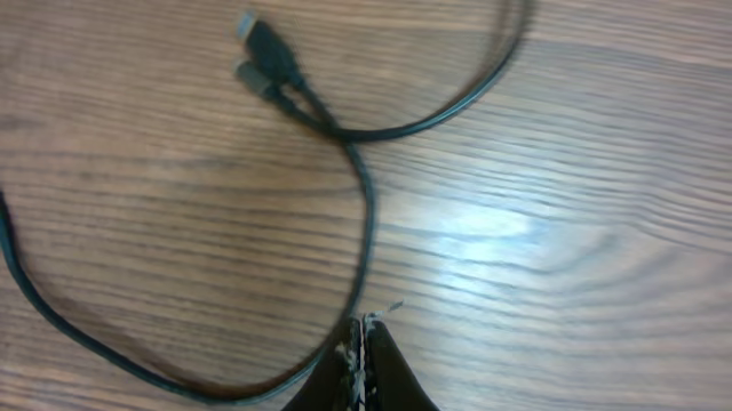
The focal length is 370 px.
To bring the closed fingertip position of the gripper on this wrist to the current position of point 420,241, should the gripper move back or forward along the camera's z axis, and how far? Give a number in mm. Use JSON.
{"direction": "forward", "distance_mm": 85}

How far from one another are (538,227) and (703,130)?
0.093 m

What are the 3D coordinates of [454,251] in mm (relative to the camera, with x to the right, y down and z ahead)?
(42, 22, 179)

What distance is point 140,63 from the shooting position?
189 millimetres

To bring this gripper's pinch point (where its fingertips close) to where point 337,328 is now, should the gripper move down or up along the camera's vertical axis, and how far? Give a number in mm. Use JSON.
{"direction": "down", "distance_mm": 25}

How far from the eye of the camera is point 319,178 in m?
0.183

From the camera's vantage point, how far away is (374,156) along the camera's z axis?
0.599 ft

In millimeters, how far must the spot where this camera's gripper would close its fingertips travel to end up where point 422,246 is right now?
90

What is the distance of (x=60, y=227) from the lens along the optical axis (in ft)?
0.612

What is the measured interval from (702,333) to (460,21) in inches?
7.47

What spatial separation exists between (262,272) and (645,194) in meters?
0.189

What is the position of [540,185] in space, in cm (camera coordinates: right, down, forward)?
(8.4, -1.0, 17.9)

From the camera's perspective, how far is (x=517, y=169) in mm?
180

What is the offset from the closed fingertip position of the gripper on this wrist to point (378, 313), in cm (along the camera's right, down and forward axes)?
(0.6, 1.8, 8.4)

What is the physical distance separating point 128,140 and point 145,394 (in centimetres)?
12.7

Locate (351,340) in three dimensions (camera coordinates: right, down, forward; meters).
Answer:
(-0.003, 0.028, 0.078)

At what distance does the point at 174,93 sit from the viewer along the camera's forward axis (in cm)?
18.8

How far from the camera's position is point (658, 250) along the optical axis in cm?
17.6

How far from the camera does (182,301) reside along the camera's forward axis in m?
0.183

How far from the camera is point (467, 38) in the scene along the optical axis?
0.603 ft

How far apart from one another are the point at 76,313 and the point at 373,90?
186 mm

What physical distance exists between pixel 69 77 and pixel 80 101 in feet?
0.047
